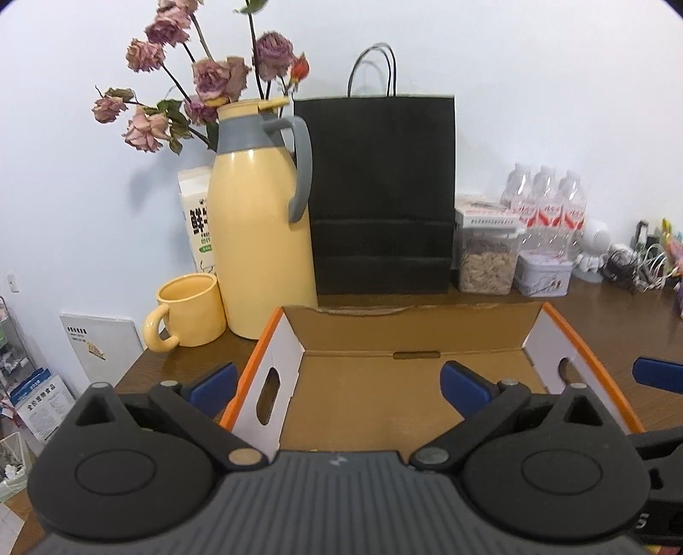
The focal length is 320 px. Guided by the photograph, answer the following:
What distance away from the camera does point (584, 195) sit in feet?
1.61

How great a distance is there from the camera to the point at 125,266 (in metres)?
0.71

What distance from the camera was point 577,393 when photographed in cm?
7.5

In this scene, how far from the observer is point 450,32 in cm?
43.0

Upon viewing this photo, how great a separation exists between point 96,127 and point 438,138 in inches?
31.14

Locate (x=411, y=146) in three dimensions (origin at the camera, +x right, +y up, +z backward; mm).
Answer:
(108, 208, -441)

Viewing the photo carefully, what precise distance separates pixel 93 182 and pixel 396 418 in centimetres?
86.6

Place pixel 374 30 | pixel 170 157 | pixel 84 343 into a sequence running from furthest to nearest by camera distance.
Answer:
pixel 84 343 > pixel 170 157 > pixel 374 30

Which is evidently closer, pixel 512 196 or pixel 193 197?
pixel 193 197

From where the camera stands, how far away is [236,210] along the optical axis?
35.6cm

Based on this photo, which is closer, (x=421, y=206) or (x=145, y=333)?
(x=145, y=333)

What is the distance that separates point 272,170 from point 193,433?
33.9cm

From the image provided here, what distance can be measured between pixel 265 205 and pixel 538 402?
0.34 metres

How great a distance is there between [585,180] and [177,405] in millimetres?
772

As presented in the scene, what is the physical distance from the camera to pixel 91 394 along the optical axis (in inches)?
2.78

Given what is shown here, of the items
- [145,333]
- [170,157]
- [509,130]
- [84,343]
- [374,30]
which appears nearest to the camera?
[145,333]

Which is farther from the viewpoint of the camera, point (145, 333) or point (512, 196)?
point (512, 196)

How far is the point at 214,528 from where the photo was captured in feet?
0.12

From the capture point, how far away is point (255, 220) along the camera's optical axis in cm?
36.2

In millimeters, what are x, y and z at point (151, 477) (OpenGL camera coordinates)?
(-36, -37, -45)

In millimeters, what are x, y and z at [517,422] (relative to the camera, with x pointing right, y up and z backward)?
(54, -41, -79)

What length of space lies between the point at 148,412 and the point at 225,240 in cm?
32.3

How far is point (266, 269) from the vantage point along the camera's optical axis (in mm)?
387
